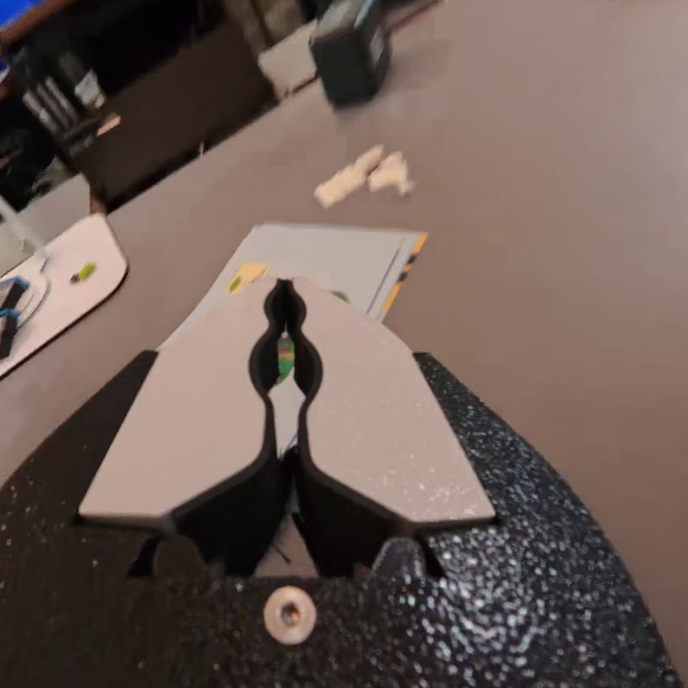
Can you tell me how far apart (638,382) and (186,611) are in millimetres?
177

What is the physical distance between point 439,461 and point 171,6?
182.4 centimetres

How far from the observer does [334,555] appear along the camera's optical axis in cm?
16.9

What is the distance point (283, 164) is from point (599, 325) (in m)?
0.266

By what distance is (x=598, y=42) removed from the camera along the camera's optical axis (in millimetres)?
304

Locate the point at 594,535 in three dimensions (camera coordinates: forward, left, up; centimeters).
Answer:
(6.9, -3.4, -2.7)

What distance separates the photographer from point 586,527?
0.070 m

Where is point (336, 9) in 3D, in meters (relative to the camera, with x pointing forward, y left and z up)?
(0.353, 0.009, 0.287)

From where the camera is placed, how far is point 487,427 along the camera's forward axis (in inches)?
3.30

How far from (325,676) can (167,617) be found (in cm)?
1.8

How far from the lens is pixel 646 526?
151 millimetres

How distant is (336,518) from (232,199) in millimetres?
328

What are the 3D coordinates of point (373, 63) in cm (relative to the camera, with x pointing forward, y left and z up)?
(35.0, -2.1, 23.3)

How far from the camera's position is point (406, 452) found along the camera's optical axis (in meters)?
0.077

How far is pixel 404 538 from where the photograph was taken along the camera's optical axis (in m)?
0.066

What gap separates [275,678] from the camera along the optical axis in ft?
0.153

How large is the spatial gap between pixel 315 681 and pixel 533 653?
0.078 ft

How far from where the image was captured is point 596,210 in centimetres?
22.6
